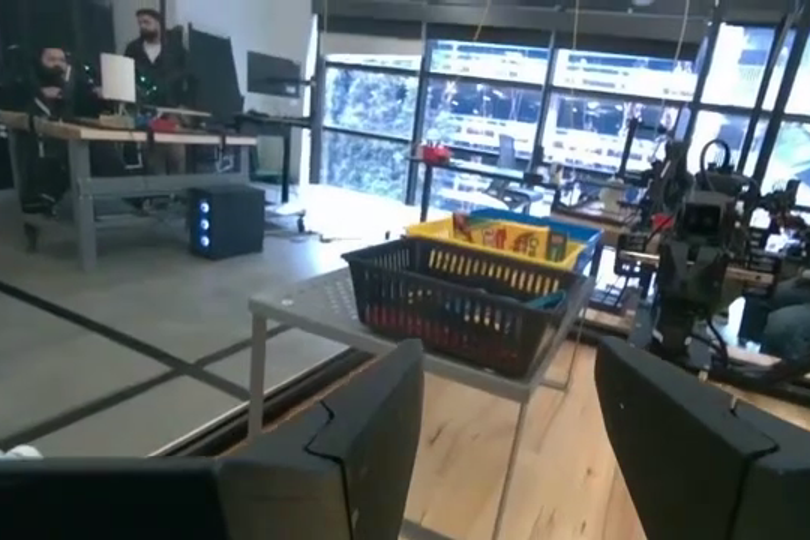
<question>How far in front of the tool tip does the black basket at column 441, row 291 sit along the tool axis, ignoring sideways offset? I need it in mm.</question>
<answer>Looks like 192 mm.</answer>
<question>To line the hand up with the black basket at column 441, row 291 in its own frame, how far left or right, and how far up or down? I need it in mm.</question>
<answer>The gripper should go 30 mm to the left and 61 mm down.</answer>
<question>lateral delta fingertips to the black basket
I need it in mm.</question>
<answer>Something like 30 mm to the left.</answer>
